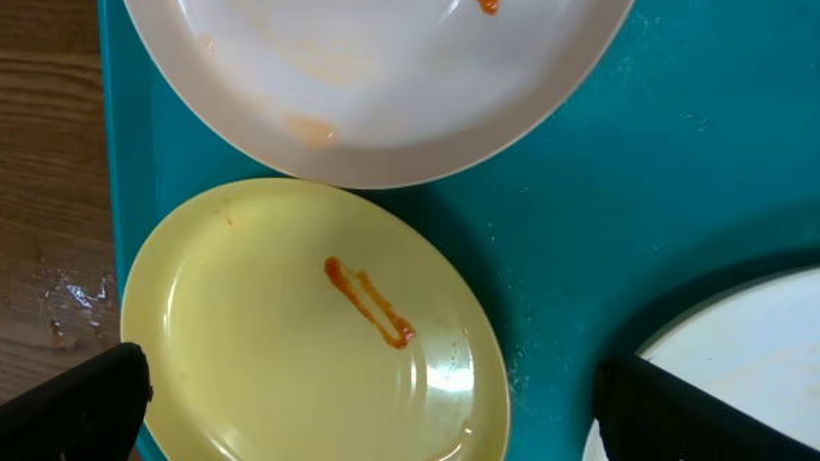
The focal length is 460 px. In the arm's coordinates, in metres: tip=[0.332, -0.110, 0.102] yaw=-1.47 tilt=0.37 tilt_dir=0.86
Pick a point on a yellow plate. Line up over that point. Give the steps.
Yellow plate: at (286, 384)
Going straight down, the gripper lands at: (429, 254)
Gap right in the image ≈ -0.071 m
Gap up in the image ≈ -0.079 m
Image right, in the arm's axes = (cos(yaw), sin(yaw)) = (cos(-1.47), sin(-1.47)) = (0.101, -0.995)
Image up, in the arm's axes = (-sin(yaw), cos(yaw)) = (0.995, 0.101)
Move = gap right × image right + gap up × image up = -0.071 × (0.101, -0.995) + (-0.079) × (0.995, 0.101) = (-0.086, 0.063) m
Goal = tip + move = (0.332, -0.110) + (-0.086, 0.063) = (0.246, -0.047) m
Distance to move = √((-0.086)² + 0.063²) = 0.107 m
Lined up before moving (within 0.02 m)? 0.107 ≥ 0.02, so no
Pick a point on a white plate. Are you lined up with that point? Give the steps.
White plate: at (333, 53)
Going straight down, the gripper lands at: (429, 254)
Gap right in the image ≈ -0.043 m
Gap up in the image ≈ 0.077 m
Image right, in the arm's axes = (cos(yaw), sin(yaw)) = (cos(-1.47), sin(-1.47)) = (0.101, -0.995)
Image up, in the arm's axes = (-sin(yaw), cos(yaw)) = (0.995, 0.101)
Move = gap right × image right + gap up × image up = -0.043 × (0.101, -0.995) + 0.077 × (0.995, 0.101) = (0.072, 0.051) m
Goal = tip + move = (0.332, -0.110) + (0.072, 0.051) = (0.404, -0.059) m
Distance to move = √(0.072² + 0.051²) = 0.088 m
Lined up (within 0.02 m)? 0.088 ≥ 0.02, so no
